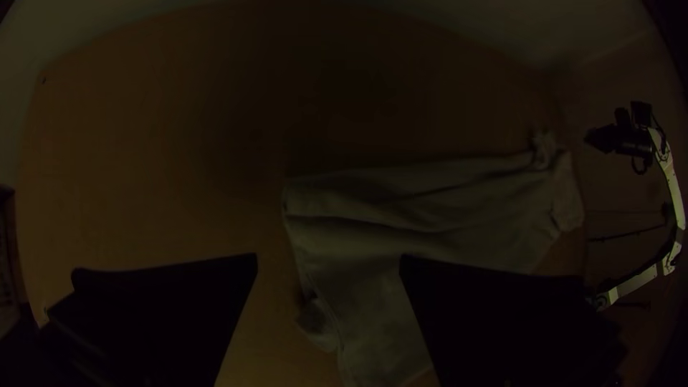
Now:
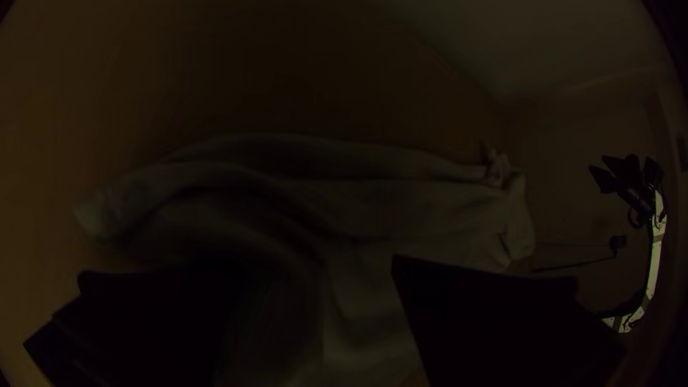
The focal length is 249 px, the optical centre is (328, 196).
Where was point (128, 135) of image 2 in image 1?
[294, 187]
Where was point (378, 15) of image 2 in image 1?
[427, 38]
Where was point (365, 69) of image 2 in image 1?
[429, 99]
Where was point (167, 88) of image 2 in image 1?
[309, 151]
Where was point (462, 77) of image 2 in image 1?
[505, 69]
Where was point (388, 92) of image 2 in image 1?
[448, 114]
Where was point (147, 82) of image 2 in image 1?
[293, 148]
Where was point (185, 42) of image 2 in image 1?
[306, 112]
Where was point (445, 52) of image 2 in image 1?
[486, 49]
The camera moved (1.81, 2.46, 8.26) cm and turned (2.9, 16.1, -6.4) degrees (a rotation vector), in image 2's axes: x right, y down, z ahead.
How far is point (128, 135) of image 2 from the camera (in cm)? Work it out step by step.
Same point in image 1: (294, 187)
Lens distortion: too large to triangulate
Estimated depth ≈ 8.4 cm
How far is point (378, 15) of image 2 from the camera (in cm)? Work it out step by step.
Same point in image 1: (427, 38)
Lens distortion: too large to triangulate
Estimated depth ≈ 24.4 cm
